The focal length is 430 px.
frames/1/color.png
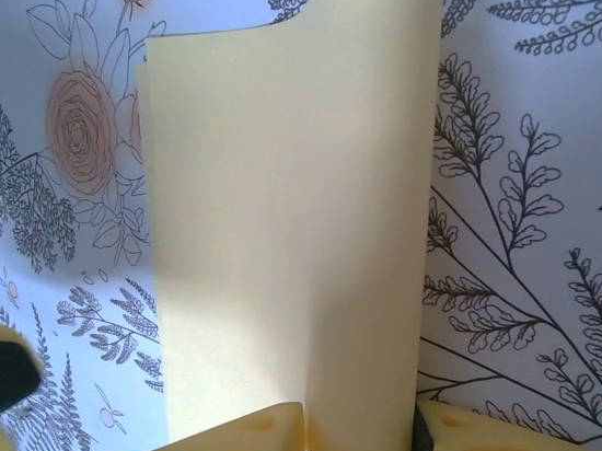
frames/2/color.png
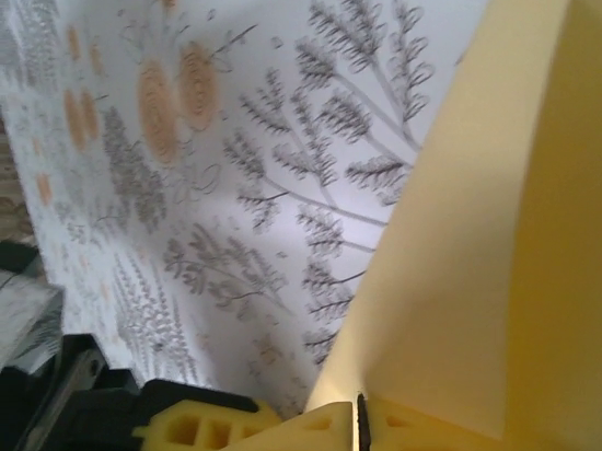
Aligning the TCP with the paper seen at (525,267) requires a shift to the right.
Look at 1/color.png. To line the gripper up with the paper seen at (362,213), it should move 0.1 centimetres right and 4.3 centimetres up.
